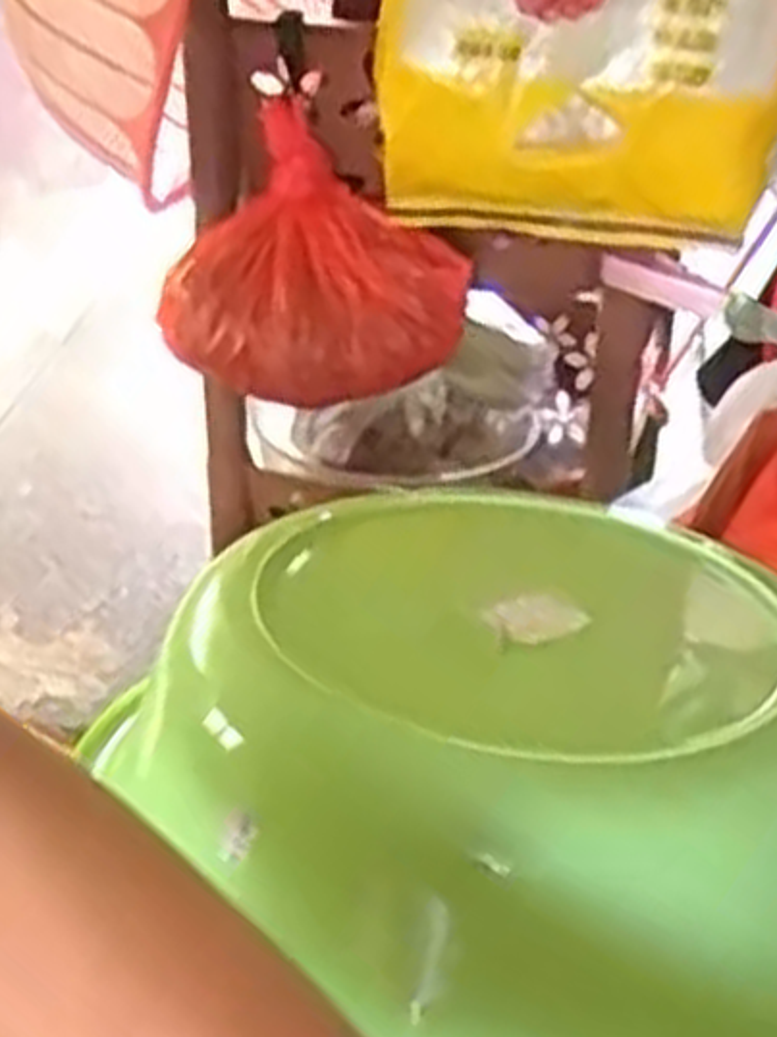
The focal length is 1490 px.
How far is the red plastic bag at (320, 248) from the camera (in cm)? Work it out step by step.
Endpoints: (305, 108), (166, 346)
True size ~ 15.9 cm
Size in the image = sqrt((305 - 166)**2 + (346 - 108)**2) = 276 px
Depth = focal length * true size / size in the image = 1490 * 15.9 / 276 = 85.8 cm
